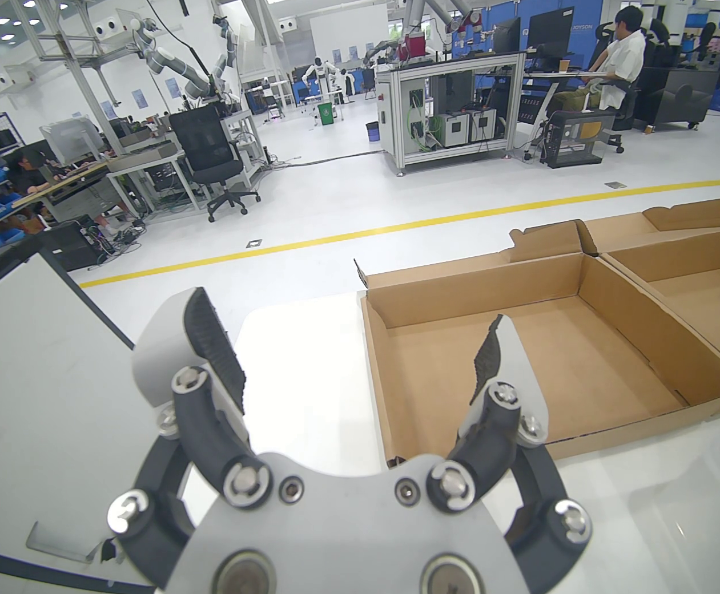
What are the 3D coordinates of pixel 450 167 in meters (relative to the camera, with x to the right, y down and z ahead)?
(0.977, -1.394, 2.954)

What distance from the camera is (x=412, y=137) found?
2.942 metres

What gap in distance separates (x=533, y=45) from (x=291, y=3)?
5.007 metres

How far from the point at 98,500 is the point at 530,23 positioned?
159.67 inches

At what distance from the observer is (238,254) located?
88.69 inches

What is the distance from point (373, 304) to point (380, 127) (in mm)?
3478

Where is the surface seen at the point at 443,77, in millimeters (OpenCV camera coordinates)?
(916, -2394, 2920)

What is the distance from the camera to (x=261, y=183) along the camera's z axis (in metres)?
3.543

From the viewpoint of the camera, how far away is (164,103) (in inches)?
129.84

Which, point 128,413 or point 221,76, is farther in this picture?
point 221,76

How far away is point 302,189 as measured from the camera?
314.9 cm

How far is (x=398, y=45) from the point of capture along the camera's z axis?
2.650 m

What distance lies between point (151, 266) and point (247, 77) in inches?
191.47

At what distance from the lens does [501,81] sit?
2.893 meters

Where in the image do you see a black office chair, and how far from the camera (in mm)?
(212, 155), 2768 mm

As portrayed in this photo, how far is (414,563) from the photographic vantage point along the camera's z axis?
0.049 meters

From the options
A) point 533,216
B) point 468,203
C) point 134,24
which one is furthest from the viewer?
point 134,24

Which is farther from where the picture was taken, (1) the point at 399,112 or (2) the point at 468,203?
(1) the point at 399,112
